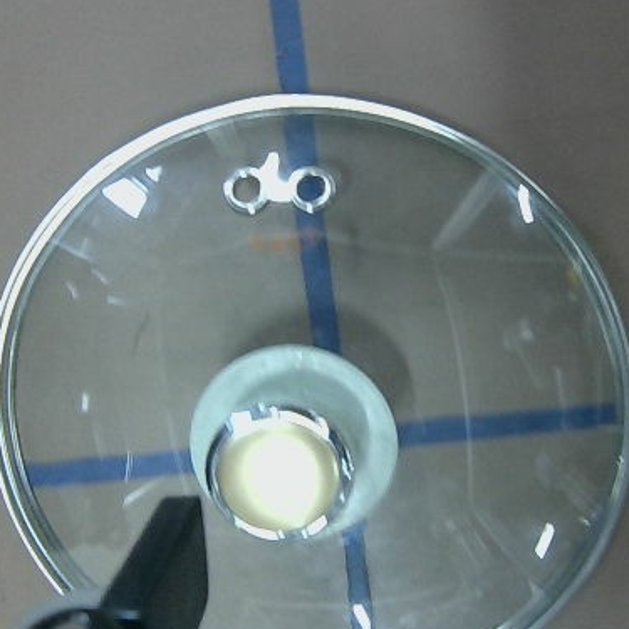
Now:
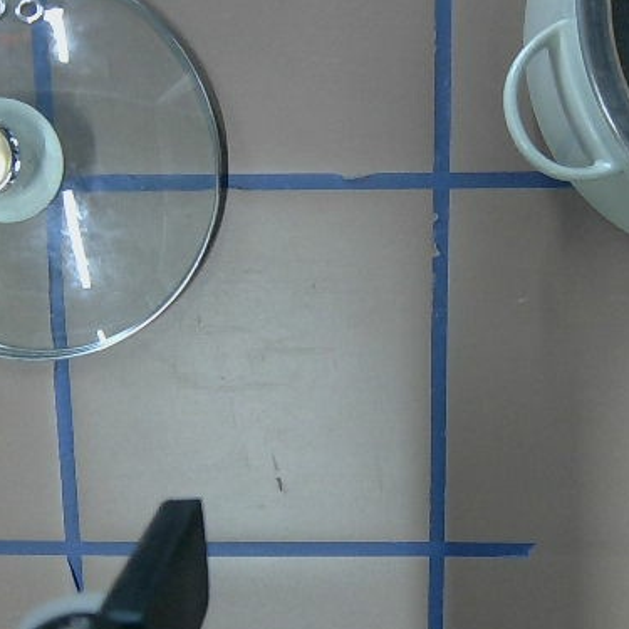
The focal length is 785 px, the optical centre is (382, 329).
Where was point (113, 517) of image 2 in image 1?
out of view
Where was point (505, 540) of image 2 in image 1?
out of view
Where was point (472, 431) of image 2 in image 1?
out of view
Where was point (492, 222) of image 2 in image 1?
out of view
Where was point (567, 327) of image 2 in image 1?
out of view
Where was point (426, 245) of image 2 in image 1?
out of view
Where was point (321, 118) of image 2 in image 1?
out of view
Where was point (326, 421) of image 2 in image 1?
out of view
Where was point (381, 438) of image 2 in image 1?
out of view
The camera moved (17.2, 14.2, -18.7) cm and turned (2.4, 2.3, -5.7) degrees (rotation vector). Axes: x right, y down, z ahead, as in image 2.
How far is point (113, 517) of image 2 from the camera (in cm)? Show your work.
In image 1: out of view, so can't triangulate
Depth ≈ 51.5 cm
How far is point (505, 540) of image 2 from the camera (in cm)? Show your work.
In image 1: out of view, so can't triangulate
Depth ≈ 51.3 cm
